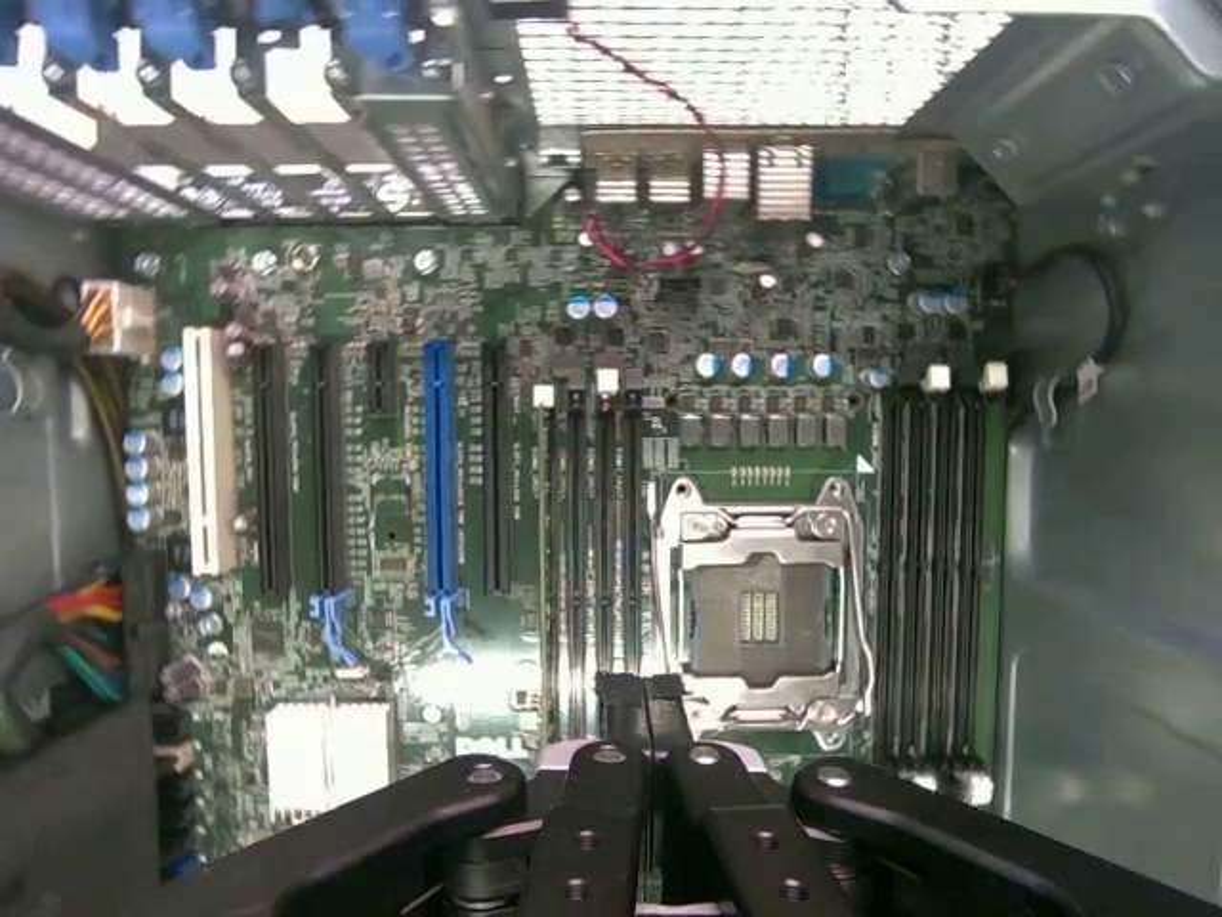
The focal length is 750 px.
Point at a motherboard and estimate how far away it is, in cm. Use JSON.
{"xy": [455, 472], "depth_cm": 27.6}
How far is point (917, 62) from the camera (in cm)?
18.8
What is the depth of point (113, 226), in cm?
26.6
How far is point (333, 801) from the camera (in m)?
0.275
